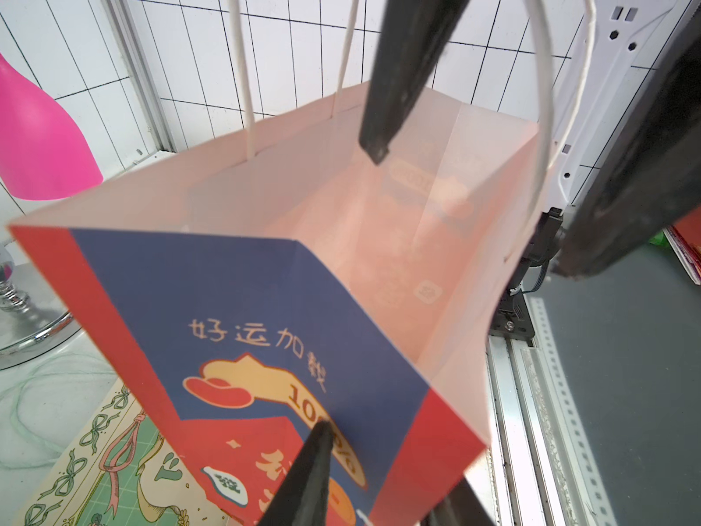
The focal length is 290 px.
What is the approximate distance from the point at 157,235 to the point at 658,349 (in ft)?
1.872

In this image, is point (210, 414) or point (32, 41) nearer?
point (210, 414)

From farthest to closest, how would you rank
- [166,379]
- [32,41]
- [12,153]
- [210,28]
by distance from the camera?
[210,28]
[32,41]
[12,153]
[166,379]

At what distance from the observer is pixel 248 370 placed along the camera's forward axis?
0.333ft

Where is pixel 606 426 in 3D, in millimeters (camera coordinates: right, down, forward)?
(281, 168, 312)

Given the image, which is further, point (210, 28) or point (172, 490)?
point (210, 28)

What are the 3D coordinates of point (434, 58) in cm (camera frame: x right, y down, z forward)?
(2.1, -4.9, 7.5)

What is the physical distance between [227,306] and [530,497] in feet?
1.090

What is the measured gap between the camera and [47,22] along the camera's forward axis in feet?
1.614

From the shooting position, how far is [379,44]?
2.61 inches

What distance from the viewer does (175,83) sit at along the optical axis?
2.149ft

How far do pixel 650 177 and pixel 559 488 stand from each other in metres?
0.332

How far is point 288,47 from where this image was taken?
0.573 m

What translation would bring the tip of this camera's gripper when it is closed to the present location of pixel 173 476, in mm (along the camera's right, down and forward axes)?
(-159, 124, 170)

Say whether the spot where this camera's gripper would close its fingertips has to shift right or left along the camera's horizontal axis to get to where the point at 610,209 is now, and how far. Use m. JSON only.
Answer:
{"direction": "right", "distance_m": 0.058}

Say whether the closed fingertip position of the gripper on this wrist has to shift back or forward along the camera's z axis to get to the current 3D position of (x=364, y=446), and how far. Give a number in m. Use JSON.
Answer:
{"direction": "back", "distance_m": 0.018}

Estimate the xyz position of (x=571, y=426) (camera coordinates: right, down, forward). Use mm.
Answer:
(241, 167, 311)

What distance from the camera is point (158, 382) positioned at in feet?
0.370

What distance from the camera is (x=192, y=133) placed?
2.360 ft

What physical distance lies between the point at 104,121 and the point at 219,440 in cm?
71.2

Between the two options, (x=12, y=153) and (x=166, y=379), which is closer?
(x=166, y=379)

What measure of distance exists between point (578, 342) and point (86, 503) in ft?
1.797

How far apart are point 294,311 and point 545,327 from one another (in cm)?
43.5

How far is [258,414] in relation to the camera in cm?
11.6

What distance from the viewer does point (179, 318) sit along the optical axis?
9.1 centimetres

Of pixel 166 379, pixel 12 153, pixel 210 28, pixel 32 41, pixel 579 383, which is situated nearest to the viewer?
pixel 166 379

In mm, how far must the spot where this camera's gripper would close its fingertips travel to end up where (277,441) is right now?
48
